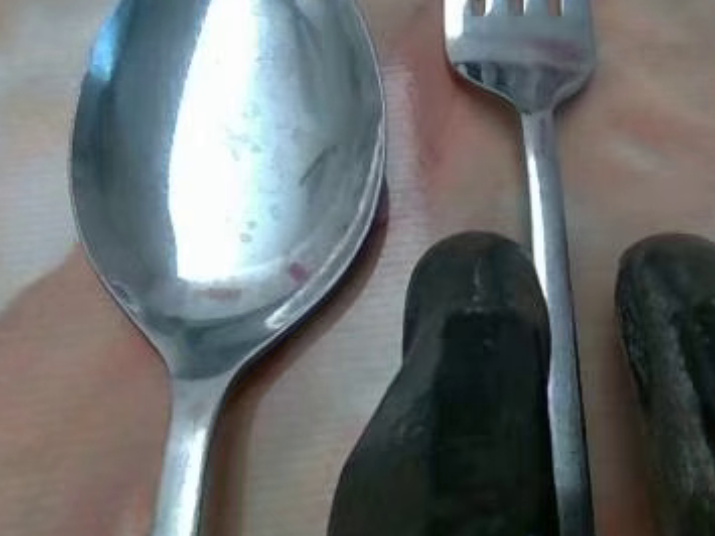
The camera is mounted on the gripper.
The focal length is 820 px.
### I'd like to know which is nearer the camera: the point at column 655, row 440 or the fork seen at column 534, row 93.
That's the point at column 655, row 440.

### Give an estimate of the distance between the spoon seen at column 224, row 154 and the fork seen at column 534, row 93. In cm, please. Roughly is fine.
Approximately 5 cm.

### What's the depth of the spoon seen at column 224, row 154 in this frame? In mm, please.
Depth: 104 mm.

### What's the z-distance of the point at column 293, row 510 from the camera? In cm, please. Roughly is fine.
9 cm.

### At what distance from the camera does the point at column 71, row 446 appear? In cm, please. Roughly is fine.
Roughly 10 cm.

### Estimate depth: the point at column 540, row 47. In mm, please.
Maybe 124 mm.

